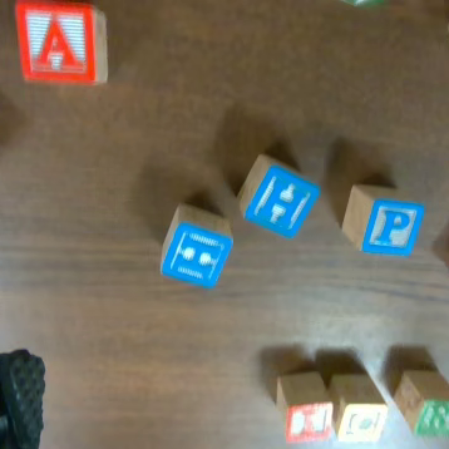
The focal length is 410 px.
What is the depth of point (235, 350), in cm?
27.3
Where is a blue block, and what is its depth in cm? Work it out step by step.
Position in the image: (395, 220)
Opposite edges: (387, 253), (400, 201)
Apparent size = √((400 - 387)² + (253 - 201)²) = 54 px
Actual size ≈ 3.0 cm
Distance = focal length · actual size / apparent size = 410 · 3.0 / 54 = 22.8 cm
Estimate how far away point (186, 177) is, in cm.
22.6
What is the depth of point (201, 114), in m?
0.215
